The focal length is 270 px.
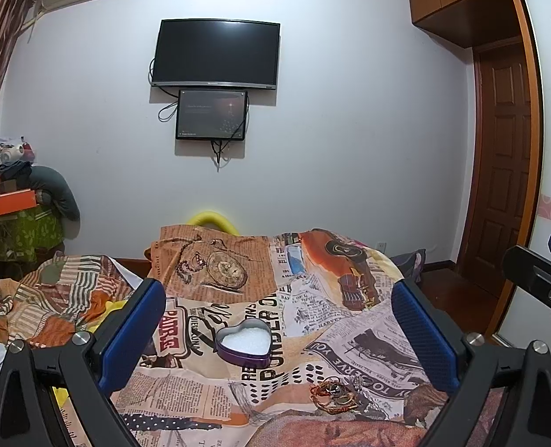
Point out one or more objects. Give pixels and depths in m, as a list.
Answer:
- newspaper-print blanket [366, 343]: 0.435 m
- dark wall-mounted television [215, 53]: 1.299 m

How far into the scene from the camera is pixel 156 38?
1253mm

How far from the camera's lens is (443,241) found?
2.042 meters

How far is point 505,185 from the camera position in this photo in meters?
1.458

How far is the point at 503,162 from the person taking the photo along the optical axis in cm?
145.9

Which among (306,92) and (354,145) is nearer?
(306,92)

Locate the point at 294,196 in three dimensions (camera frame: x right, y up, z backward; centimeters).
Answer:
(11.7, 16.8, -168.6)

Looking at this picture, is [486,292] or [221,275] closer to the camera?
[221,275]

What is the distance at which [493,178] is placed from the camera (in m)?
1.584

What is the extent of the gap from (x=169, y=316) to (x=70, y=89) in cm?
169.6

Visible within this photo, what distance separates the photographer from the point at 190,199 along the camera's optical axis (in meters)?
1.571

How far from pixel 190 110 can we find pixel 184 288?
1.076m

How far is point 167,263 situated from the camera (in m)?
0.736

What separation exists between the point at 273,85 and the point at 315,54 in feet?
1.258

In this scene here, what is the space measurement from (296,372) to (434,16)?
222.0 cm

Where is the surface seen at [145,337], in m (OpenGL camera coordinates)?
(-0.050, -0.044, -0.089)

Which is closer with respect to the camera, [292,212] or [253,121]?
[253,121]

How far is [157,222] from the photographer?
156.5 centimetres
